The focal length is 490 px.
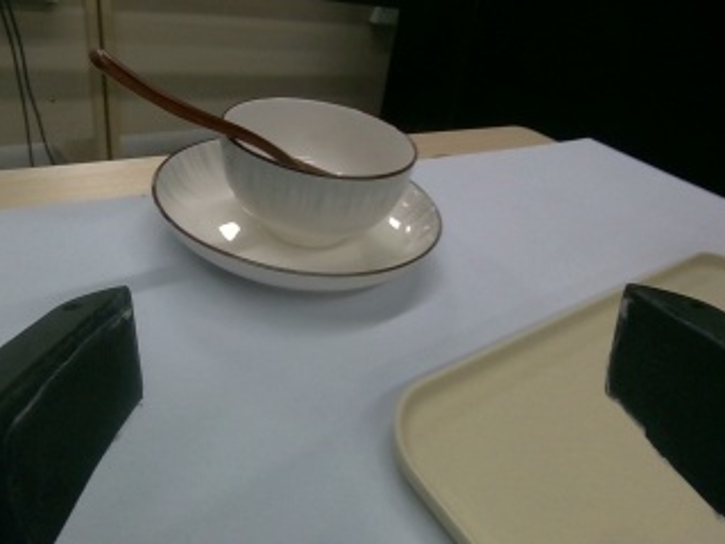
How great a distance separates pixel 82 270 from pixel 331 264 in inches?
5.46

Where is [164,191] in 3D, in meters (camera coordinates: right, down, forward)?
(-0.119, -0.048, 0.287)

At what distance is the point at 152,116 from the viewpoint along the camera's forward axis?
1408 mm

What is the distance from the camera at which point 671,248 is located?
1.481 feet

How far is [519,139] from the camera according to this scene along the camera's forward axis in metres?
0.695

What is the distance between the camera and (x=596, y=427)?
24.4cm

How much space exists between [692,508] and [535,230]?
0.242 metres

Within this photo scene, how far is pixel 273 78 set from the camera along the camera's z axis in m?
1.620

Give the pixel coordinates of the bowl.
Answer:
(320, 164)

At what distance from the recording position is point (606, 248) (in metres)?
0.421

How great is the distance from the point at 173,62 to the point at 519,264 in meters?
1.326

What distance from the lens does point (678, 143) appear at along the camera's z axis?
1.213 meters

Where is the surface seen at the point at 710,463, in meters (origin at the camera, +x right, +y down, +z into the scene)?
(0.050, 0.027, 0.074)

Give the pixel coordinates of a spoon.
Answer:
(173, 103)

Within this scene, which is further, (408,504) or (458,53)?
(458,53)

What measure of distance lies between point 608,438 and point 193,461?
188mm

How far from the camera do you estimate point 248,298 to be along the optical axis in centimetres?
26.6

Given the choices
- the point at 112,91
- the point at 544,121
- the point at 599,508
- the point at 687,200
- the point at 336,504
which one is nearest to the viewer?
the point at 336,504

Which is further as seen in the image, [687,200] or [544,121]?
[544,121]
